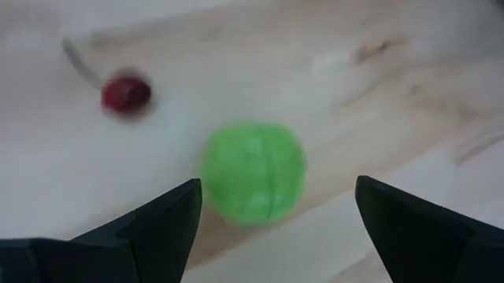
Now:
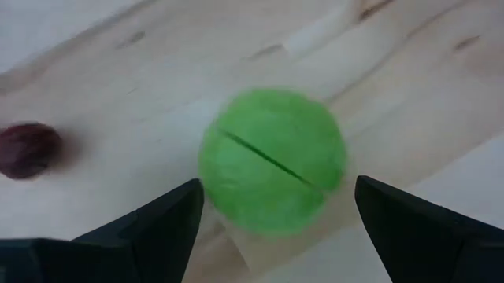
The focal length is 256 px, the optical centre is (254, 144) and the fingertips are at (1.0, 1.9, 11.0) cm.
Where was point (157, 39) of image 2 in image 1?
[225, 38]
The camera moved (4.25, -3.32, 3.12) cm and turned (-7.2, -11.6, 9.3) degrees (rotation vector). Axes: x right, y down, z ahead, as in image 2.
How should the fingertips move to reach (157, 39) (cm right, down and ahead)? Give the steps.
Same point in image 1: (225, 38)
Lens distortion: small
Corrected for the turn = (225, 38) rotated by (7.2, 11.6, -9.3) degrees = (256, 2)
Disparity in x = 256 - 157 = 99 px
Pixels from centre = 256 - 254 = 2 px
Depth = (focal length * move right - pixels from centre * move ahead) / disparity = (256 * 4.25 - 2 * 3.12) / 99 = (1088 - 6.24) / 99 = 1081.76 / 99 = 10.9 cm
Right of the camera = (x - centre x) * depth / focal length = (157 - 254) * 10.9 / 256 = -4.1 cm
Down from the camera = (y - centre y) * depth / focal length = (39 - 144) * 10.9 / 256 = -4.5 cm
From the fingertips = (right, down, depth) - fingertips = (-4.1, -4.5, 10.9) - (1.0, 1.9, 11.0) = (-5.1, -6.4, -0.1) cm
Would the fingertips close on that exact spot? no
